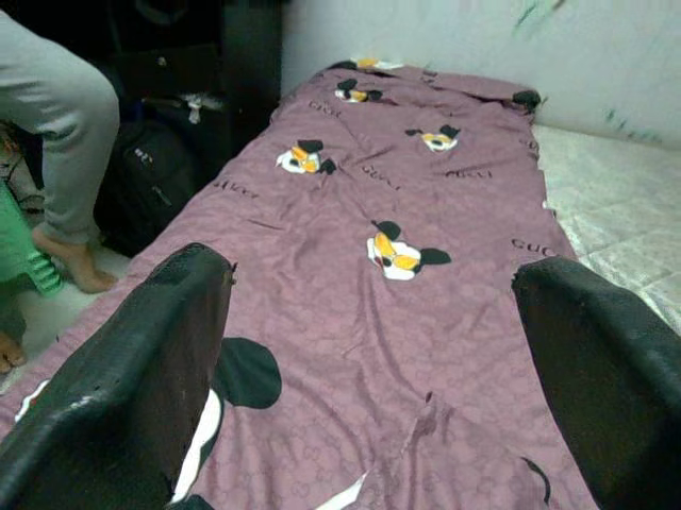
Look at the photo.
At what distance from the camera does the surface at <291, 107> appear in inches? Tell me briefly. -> Roughly 42.0 inches.
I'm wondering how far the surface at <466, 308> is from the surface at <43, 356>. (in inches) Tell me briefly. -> Approximately 19.6 inches.
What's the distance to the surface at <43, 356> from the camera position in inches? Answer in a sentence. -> The surface at <43, 356> sits about 18.6 inches away.
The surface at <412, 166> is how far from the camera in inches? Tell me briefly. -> Estimated at 34.9 inches.
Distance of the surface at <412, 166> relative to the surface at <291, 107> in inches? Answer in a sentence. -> The distance is about 14.5 inches.
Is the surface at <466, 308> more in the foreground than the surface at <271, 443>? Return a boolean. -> false
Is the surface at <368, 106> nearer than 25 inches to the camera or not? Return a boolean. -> false
